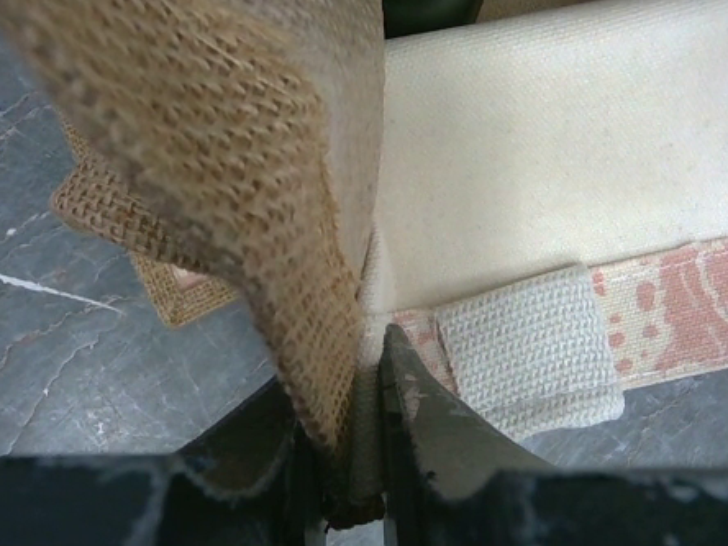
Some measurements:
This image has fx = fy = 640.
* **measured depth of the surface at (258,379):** 25 cm
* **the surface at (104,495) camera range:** 3 cm
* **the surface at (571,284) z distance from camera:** 15 cm
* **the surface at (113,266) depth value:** 24 cm
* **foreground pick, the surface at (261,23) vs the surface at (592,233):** the surface at (261,23)
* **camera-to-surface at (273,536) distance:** 6 cm
